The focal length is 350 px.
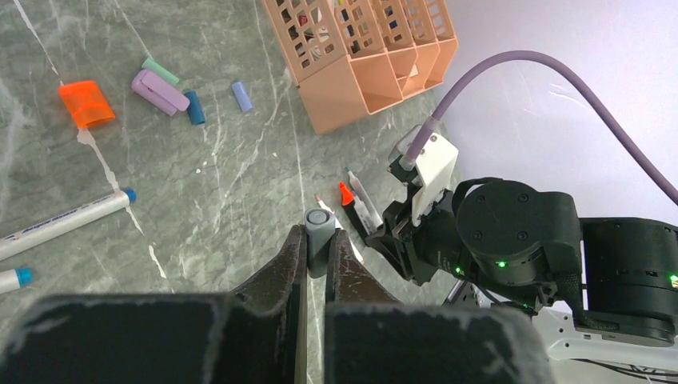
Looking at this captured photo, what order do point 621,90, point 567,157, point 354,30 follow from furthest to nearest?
point 567,157
point 621,90
point 354,30

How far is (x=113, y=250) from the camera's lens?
269 millimetres

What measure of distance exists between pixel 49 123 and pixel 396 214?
11.16 inches

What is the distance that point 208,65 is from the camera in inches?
13.81

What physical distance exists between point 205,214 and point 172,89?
11.6 cm

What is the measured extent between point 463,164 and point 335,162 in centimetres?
42.4

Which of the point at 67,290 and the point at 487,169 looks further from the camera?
the point at 487,169

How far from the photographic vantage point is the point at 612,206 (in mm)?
635

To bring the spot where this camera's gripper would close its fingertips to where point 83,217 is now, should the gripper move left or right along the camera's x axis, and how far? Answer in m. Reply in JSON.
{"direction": "left", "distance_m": 0.181}

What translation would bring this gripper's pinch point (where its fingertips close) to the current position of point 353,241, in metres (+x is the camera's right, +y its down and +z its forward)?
(0.027, 0.045, 0.314)

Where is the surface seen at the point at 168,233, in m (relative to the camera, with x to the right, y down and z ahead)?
(-0.148, 0.034, 0.299)

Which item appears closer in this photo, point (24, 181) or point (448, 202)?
point (24, 181)

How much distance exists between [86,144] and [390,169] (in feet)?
0.800

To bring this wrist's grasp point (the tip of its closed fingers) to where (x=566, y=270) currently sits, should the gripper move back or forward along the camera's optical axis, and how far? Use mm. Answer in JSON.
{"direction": "forward", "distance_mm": 82}

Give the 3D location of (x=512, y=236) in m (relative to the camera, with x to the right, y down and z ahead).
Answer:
(0.109, 0.026, 0.216)

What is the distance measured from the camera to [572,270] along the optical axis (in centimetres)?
22.8

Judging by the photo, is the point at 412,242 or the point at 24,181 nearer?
the point at 24,181

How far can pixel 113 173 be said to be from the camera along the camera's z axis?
277mm

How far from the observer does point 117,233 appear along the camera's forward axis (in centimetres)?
27.2

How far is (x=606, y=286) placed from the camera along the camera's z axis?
0.238 meters

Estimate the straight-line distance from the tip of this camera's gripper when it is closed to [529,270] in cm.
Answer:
15.8

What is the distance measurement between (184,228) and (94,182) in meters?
0.078

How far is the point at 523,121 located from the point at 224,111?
22.59 inches

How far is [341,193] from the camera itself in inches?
18.14

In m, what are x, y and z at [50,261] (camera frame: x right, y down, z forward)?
(-0.203, 0.047, 0.241)

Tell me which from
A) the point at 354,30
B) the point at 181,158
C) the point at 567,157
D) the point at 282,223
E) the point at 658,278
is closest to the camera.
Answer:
the point at 658,278

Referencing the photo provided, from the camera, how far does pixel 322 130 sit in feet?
1.431
